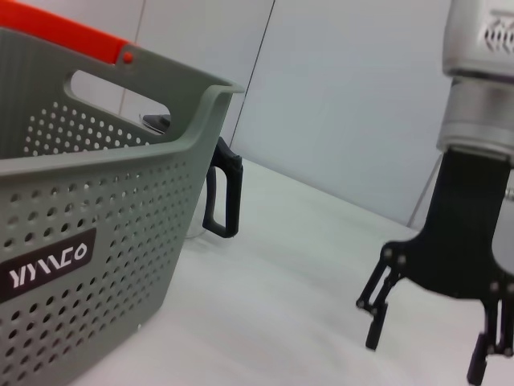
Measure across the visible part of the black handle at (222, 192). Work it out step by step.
Actual span: about 10.1 cm
Opposite edges: (219, 235), (227, 145)
Span in the image = sqrt((227 - 219)^2 + (235 - 145)^2) = 90 px
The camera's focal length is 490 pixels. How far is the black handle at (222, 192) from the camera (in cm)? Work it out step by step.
Depth = focal length * actual span / span in the image = 490 * 10.1 / 90 = 55.0 cm
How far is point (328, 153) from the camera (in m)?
0.953
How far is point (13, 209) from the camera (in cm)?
20.0
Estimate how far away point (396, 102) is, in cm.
88.5
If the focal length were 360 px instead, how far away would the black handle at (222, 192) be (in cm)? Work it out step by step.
Depth = focal length * actual span / span in the image = 360 * 10.1 / 90 = 40.4 cm
